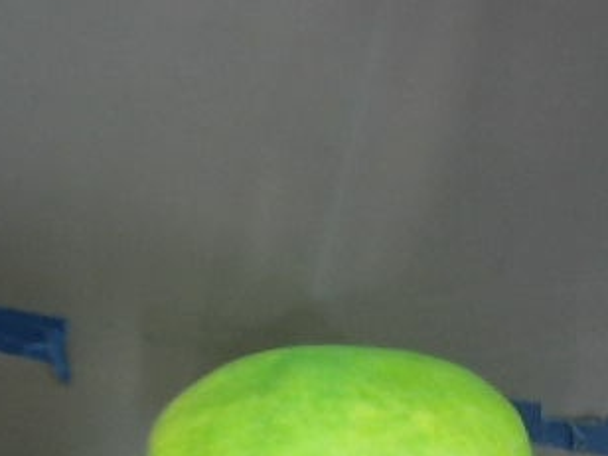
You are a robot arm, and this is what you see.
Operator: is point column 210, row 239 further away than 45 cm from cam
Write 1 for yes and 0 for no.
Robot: 0
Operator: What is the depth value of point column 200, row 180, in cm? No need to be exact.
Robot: 22 cm
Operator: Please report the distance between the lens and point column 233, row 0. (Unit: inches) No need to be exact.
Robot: 8 in
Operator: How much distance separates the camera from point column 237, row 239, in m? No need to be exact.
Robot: 0.22 m
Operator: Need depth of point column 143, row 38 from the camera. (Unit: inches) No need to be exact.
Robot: 8 in
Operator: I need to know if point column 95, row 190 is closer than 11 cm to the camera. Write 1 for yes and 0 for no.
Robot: 0
